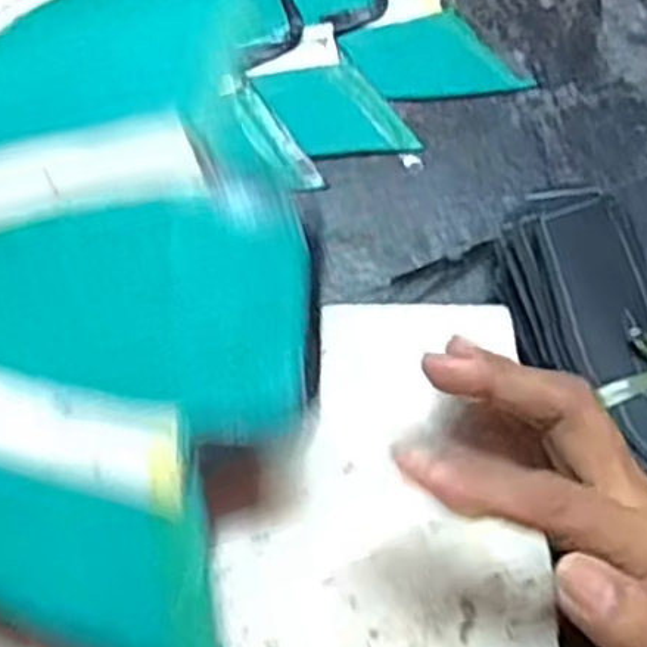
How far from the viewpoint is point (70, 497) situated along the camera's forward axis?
1.034 feet

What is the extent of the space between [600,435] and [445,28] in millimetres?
231

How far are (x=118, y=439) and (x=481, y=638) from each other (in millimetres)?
143

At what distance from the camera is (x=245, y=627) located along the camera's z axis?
0.350 m

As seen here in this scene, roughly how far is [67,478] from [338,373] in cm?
11.5

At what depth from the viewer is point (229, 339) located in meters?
0.326

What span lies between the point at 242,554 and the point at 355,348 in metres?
0.087

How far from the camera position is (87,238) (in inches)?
12.85

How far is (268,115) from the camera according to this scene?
442mm

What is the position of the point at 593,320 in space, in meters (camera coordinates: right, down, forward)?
(0.103, -0.002, 0.384)

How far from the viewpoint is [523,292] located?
1.300 feet

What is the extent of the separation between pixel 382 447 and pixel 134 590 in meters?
0.106

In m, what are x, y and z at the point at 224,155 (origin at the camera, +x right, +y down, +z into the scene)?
(-0.034, -0.058, 0.331)

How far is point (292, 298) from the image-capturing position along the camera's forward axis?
0.328 m

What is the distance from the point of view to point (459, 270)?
0.428 metres

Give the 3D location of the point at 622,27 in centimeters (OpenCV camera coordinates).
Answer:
(15.5, -15.3, 49.3)

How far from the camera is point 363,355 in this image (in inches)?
15.35
